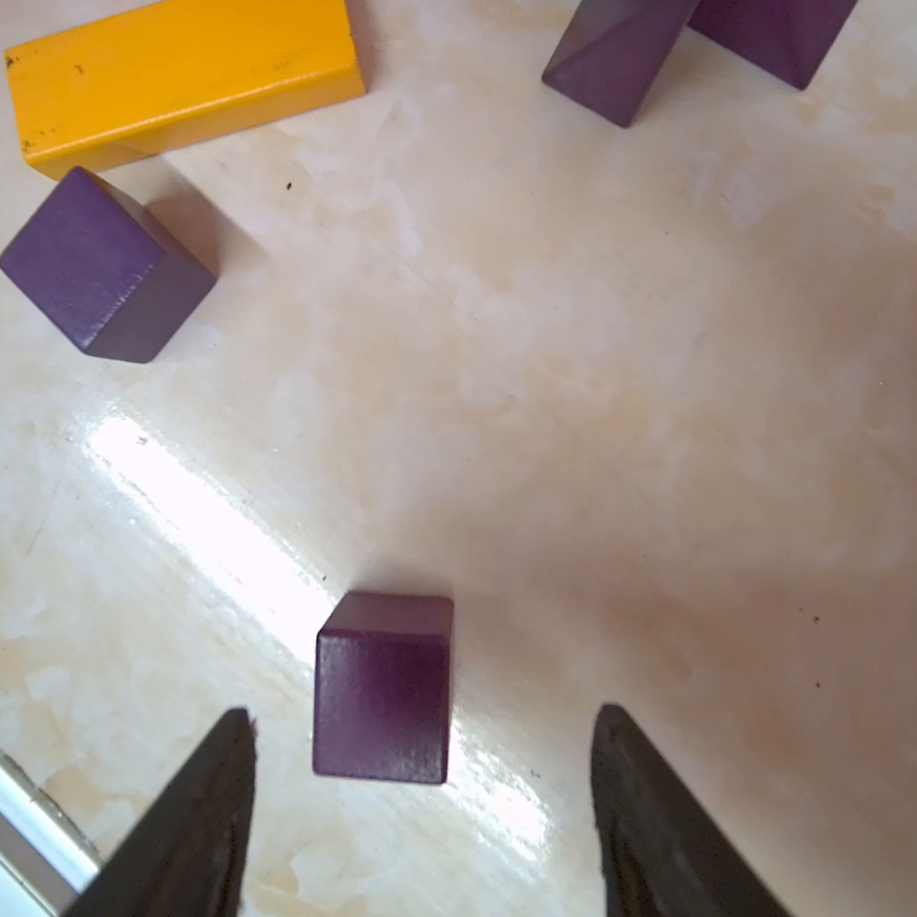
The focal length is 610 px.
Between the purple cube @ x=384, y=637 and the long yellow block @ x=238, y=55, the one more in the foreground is the purple cube.
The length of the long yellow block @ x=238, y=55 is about 3.5 inches.
